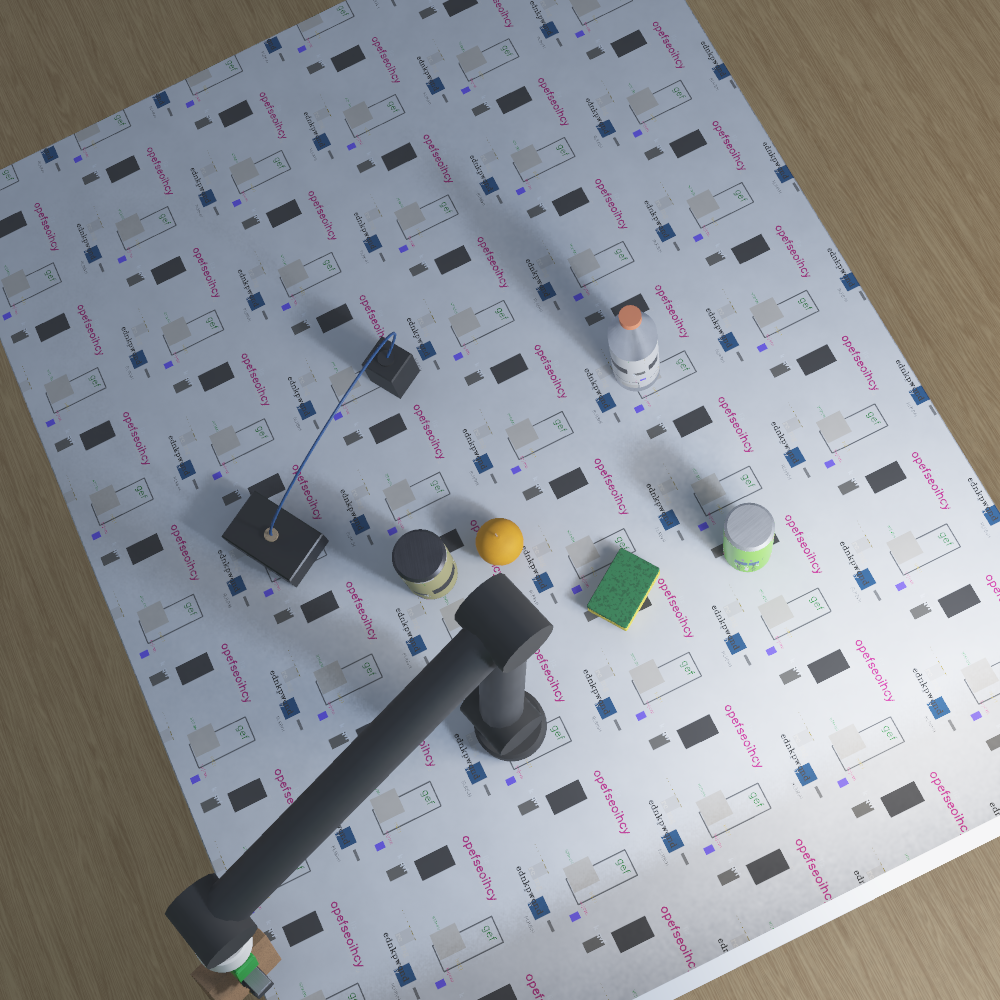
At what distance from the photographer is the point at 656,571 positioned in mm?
2154

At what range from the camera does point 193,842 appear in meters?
2.96

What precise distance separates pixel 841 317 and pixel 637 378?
31.0 cm

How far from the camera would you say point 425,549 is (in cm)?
211.5

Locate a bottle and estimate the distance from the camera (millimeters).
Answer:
(634, 349), 2119 millimeters

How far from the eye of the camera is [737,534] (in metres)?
2.06

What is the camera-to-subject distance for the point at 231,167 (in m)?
2.44

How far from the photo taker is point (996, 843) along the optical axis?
2.78 m

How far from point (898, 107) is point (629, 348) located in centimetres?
138.5

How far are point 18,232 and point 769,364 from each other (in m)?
1.17

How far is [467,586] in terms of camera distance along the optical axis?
2.21m

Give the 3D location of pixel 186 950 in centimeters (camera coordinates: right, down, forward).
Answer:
(-57.5, 82.6, 290.4)

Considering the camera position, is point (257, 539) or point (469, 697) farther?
point (257, 539)

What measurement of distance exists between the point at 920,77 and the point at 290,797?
78.79 inches

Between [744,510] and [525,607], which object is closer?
[525,607]

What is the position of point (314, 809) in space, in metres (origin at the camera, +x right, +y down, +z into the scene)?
(-0.205, 0.342, 1.749)

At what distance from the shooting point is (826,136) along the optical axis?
10.505ft

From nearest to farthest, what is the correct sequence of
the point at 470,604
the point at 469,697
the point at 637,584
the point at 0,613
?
the point at 470,604 → the point at 469,697 → the point at 637,584 → the point at 0,613
